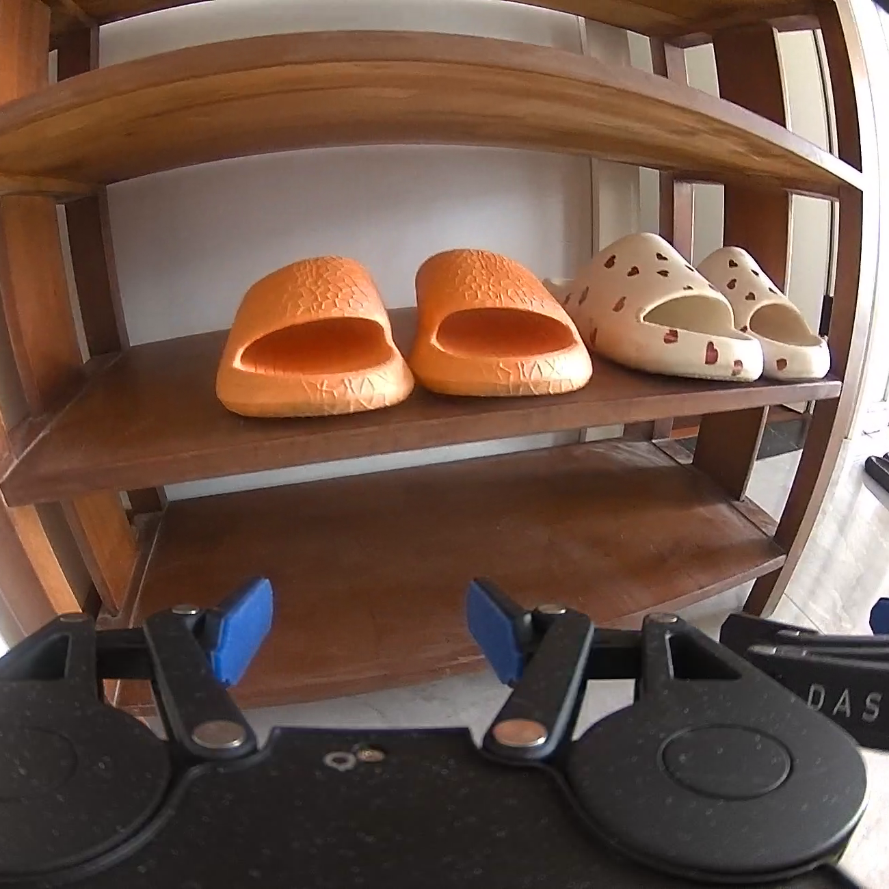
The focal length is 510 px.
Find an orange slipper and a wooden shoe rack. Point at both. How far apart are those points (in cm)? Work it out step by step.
Orange slipper: at (310, 347), depth ≈ 26.6 cm
Wooden shoe rack: at (621, 529), depth ≈ 46.4 cm
Offset across the image ≈ 30.4 cm
Depth offset = 46.4 − 26.6 = 19.8 cm
Straight-line distance = √(offset across the image² + depth offset²) = √(30.4² + 19.8²) = 36.3 cm
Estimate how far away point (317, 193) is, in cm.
44.7
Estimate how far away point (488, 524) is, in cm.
48.6
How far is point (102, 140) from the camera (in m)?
0.217
